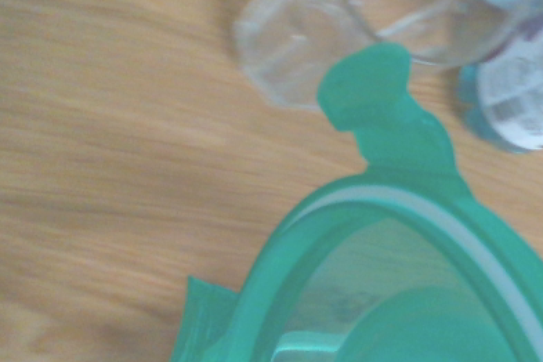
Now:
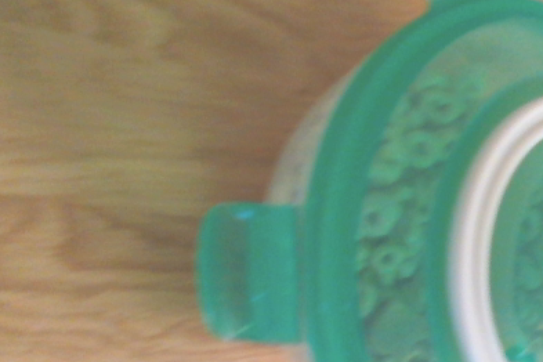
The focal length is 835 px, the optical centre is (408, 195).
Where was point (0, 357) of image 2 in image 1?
out of view
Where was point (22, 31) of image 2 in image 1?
out of view
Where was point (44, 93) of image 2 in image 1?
out of view
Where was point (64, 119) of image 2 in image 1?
out of view
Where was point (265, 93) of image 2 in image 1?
out of view
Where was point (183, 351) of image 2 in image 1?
out of view
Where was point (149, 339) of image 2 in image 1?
out of view
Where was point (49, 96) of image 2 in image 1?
out of view
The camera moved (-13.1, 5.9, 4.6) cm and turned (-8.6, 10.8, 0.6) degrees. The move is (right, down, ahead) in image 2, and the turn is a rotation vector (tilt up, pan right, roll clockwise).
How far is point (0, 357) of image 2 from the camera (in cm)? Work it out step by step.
In image 1: out of view, so can't triangulate
Estimated depth ≈ 23.8 cm
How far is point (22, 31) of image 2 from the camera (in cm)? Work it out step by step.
In image 1: out of view, so can't triangulate
Estimated depth ≈ 23.9 cm
